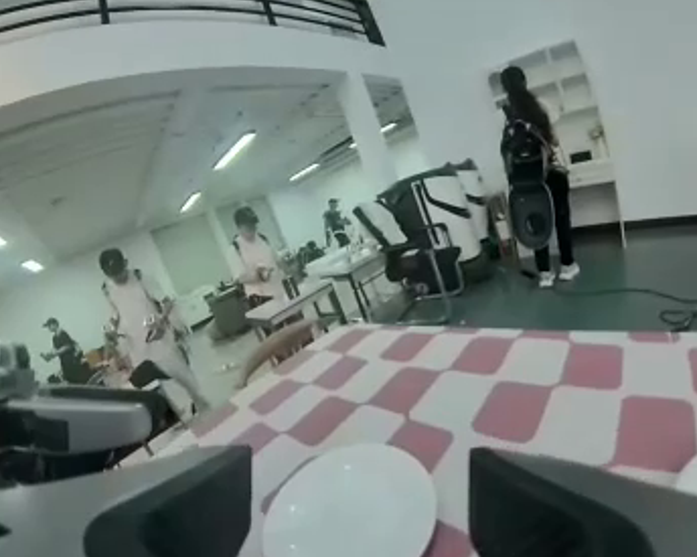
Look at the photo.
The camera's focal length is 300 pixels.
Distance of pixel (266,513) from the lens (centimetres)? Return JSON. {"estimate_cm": 24.7}
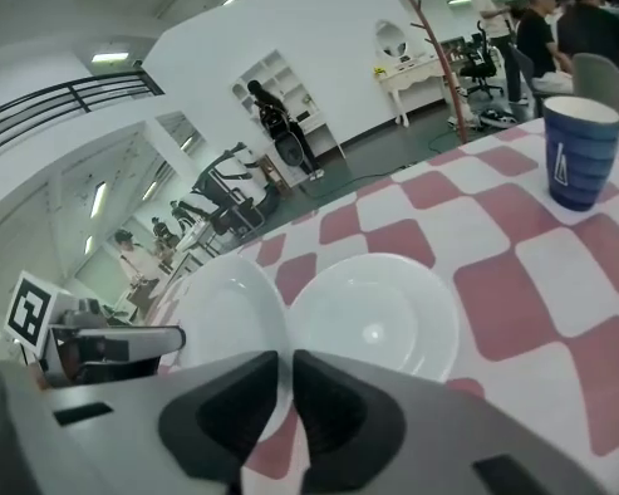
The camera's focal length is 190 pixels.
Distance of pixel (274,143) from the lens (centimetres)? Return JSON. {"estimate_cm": 250.1}
